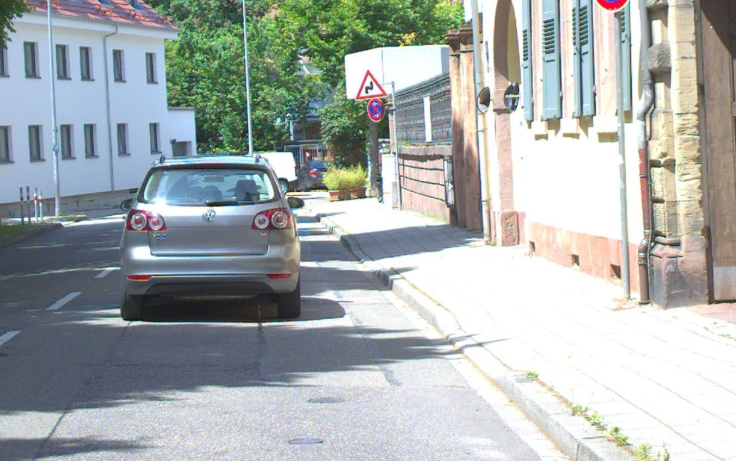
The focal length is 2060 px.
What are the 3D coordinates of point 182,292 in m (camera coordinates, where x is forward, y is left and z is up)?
(18.82, 1.69, -0.56)

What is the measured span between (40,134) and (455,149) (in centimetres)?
3158

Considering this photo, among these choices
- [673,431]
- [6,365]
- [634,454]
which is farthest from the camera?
[6,365]

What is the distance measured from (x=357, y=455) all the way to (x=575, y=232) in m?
13.7

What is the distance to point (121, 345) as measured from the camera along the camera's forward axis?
17.5m

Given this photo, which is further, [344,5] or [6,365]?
[344,5]

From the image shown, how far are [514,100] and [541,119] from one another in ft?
1.63

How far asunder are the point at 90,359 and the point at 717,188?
17.9ft

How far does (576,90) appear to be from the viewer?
2397 cm

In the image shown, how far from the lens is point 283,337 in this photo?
60.3 ft

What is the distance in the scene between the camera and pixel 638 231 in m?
20.3

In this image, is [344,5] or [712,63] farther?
[344,5]

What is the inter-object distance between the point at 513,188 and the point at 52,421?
62.7 ft

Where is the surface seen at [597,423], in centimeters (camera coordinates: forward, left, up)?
(1133, -125, -104)

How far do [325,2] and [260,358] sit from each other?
56.8 metres

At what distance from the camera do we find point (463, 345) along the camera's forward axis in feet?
58.0

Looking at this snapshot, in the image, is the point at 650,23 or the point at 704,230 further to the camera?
the point at 650,23

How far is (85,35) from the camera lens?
7423 cm

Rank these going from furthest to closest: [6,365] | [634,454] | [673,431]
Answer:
[6,365]
[673,431]
[634,454]

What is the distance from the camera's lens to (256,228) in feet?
61.9

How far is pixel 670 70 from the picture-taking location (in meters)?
17.7

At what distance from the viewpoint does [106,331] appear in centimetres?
1895

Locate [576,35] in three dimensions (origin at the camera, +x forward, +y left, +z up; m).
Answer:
(23.84, -2.40, 2.23)
